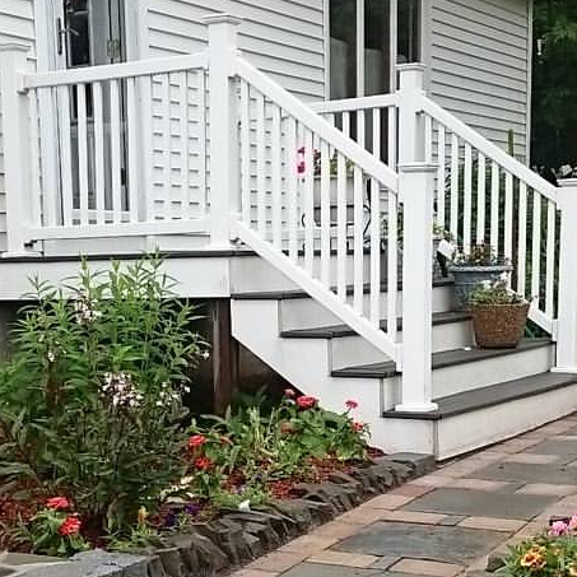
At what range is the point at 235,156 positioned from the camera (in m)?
5.88

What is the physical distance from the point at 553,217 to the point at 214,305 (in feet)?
7.46

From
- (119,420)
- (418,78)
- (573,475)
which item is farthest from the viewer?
(418,78)

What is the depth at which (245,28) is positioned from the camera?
854 cm

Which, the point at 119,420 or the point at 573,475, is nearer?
the point at 119,420

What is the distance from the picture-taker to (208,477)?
4396mm

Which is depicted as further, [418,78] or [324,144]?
[418,78]

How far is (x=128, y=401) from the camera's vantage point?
3950 mm

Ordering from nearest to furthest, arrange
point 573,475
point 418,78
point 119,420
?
point 119,420
point 573,475
point 418,78

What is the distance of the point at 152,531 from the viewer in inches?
146

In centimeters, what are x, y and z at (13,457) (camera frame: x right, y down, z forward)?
(-92, 56, 423)

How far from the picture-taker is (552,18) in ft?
57.3

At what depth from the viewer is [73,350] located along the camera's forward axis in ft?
14.6

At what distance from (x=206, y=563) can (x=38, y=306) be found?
2.64 m

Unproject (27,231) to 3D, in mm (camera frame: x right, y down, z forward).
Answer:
(-1285, -280, 6321)

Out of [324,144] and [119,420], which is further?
[324,144]

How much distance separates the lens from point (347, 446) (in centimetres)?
518

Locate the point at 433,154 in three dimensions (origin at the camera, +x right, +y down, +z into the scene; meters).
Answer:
(0.96, -0.88, 8.77)

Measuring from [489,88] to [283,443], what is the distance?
7780 millimetres

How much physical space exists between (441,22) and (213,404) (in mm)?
6458

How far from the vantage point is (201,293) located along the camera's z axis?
18.8 ft

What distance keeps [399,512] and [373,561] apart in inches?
26.6

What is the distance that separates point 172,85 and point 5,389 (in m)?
3.02
